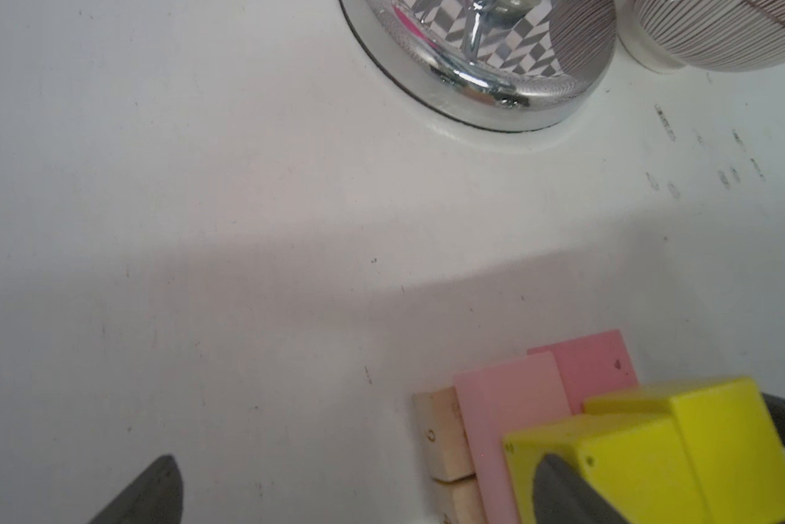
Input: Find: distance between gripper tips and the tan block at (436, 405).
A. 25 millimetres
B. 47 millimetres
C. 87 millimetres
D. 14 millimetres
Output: B.
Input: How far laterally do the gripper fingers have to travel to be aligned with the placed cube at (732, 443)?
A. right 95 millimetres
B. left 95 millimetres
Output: A.
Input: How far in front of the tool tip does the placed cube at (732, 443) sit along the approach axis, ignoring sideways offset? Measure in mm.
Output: 6 millimetres.
